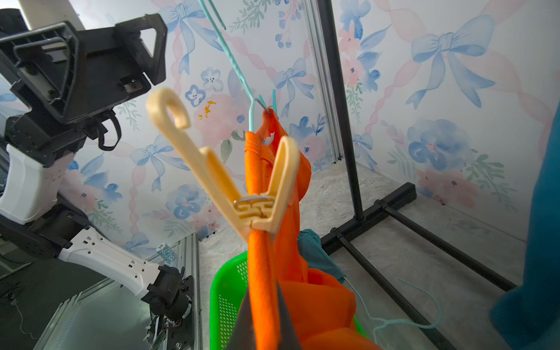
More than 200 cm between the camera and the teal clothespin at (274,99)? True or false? false
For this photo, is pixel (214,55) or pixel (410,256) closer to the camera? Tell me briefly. It's pixel (410,256).
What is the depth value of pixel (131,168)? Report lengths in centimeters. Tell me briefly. Around 67.0 cm.
